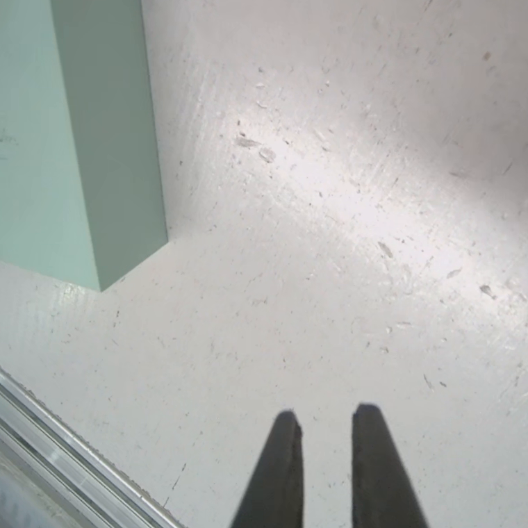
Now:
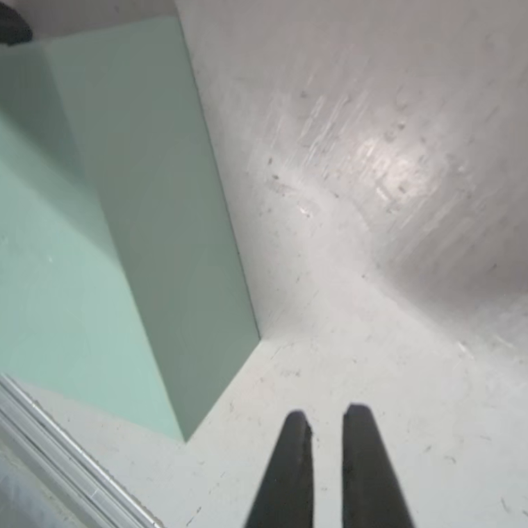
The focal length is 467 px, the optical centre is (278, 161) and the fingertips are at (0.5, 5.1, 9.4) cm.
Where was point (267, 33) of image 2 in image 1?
[234, 27]
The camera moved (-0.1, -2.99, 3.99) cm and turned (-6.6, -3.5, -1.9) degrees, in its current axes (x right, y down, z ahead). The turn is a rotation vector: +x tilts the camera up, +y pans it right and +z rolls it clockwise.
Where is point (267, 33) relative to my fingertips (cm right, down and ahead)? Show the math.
In image 1: (234, 27)
Lens distortion: small
Without the rotation = (234, 27) rotated by (6.6, 3.5, 1.9) degrees = (267, -34)
Shift in y = -34 − 33 = -67 px
Pixels from centre = -34 − 161 = -195 px
Depth = (focal length × move down − pixels from centre × move ahead) ÷ shift = (467 × (-2.99) − (-195) × 3.99) ÷ (-67) = (-1396.33 − (-778.05)) ÷ (-67) = -618.28 ÷ (-67) = 9.2 cm
Right of the camera = (x − centre x) × depth ÷ focal length = (267 − 278) × 9.2 ÷ 467 = -0.2 cm
Down from the camera = (y − centre y) × depth ÷ focal length = (33 − 161) × 9.2 ÷ 467 = -2.5 cm
Offset = (right, down, depth) − fingertips = (-0.2, -2.5, 9.2) − (0.5, 5.1, 9.4) = (-0.7, -7.6, -0.2) cm
Is that point where the fingertips would close? no
